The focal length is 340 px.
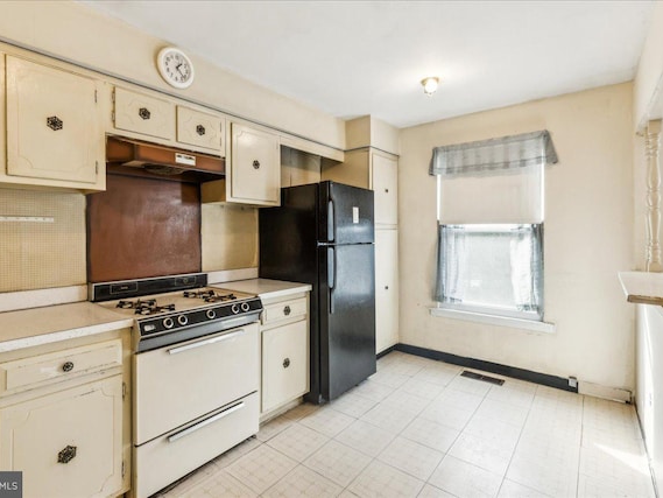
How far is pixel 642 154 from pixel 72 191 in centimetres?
400

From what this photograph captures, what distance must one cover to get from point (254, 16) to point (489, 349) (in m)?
3.44

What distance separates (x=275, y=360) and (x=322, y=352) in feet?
1.39

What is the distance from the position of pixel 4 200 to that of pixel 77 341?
93 cm

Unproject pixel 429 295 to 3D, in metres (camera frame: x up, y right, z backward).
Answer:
(-0.52, 1.07, -3.88)

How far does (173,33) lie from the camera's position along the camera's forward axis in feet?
6.78

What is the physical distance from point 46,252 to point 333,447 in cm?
211

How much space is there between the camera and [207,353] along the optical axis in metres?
1.99

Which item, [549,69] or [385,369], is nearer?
[549,69]

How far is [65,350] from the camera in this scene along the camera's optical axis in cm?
147

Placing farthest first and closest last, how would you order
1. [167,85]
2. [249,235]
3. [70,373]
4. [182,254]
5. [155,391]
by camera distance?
[249,235] → [182,254] → [167,85] → [155,391] → [70,373]

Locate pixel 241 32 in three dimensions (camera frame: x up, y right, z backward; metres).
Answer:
(1.33, -0.55, -2.09)

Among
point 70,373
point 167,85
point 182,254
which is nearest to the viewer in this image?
point 70,373

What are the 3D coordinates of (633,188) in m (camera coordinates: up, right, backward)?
(0.47, 2.35, -2.83)

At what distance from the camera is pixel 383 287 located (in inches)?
151

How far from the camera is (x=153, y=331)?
5.60ft

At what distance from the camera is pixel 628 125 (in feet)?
9.33

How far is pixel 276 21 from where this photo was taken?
6.57ft

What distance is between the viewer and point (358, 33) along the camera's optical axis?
2.14 m

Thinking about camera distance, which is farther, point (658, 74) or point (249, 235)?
point (249, 235)

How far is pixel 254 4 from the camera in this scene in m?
1.84

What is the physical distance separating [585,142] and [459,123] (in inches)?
43.6
